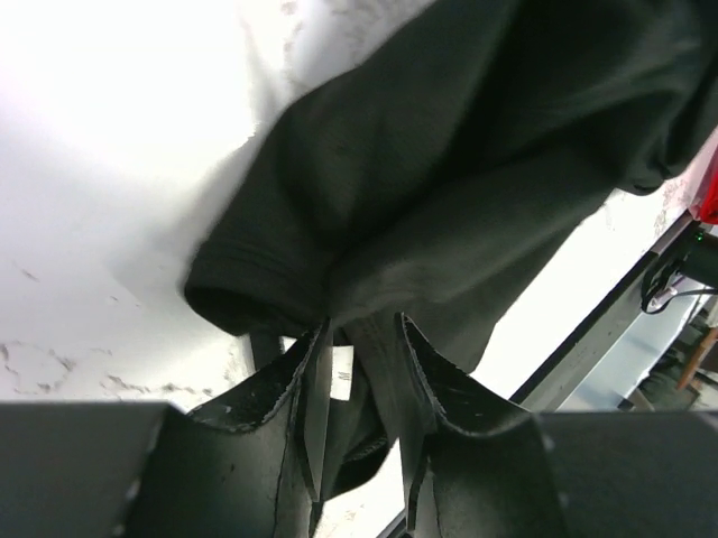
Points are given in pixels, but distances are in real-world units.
The point at column 450, row 380 is how far from the point at column 235, row 326? Round it. Answer: About 3 inches apart.
What's the camera's distance to the black t-shirt seen at column 449, row 168? Round it. Answer: Roughly 5 inches.
How far is the point at column 427, row 491 from where the picture was taken? Round it. Answer: 3 inches.
Would you say the point at column 235, row 326 sits under 3 inches away from the camera? Answer: No.
Could you estimate how far the point at column 248, row 191 is from the camera? Round it. Answer: 5 inches, roughly.
Calculate the distance from the point at column 675, row 278 to the black t-shirt seen at column 449, row 168. Round it. Answer: Somewhere around 24 inches.
What's the range from the camera to the point at column 580, row 186? Round it. Answer: It's roughly 5 inches from the lens.
